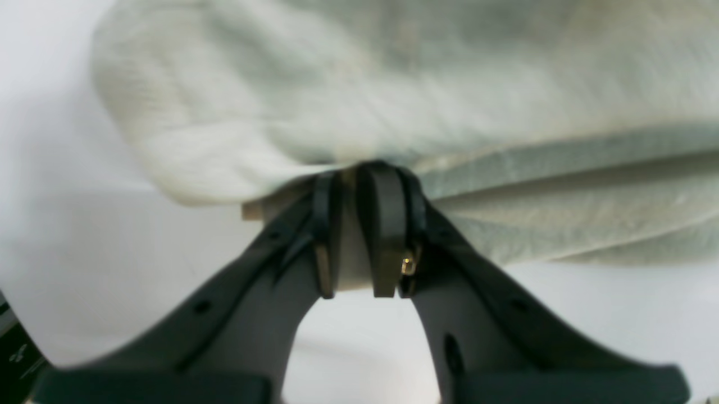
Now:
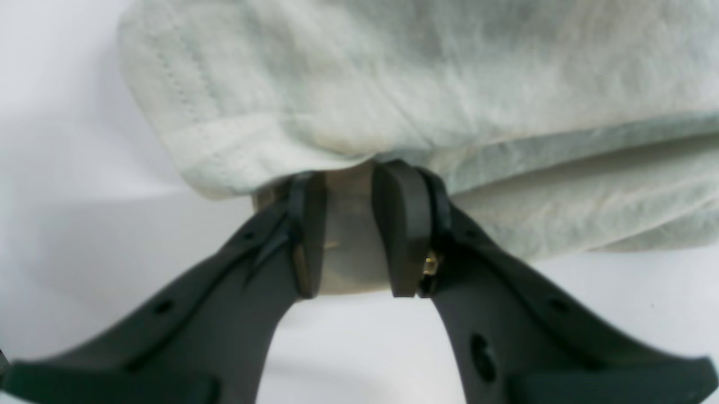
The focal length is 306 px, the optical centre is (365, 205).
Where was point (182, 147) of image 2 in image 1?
moved
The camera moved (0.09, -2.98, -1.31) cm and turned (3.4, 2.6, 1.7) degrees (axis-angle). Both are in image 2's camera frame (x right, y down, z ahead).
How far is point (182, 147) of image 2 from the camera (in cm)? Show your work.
Same point in image 1: it moved, so can't triangulate
Depth by eye ≈ 8.9 cm
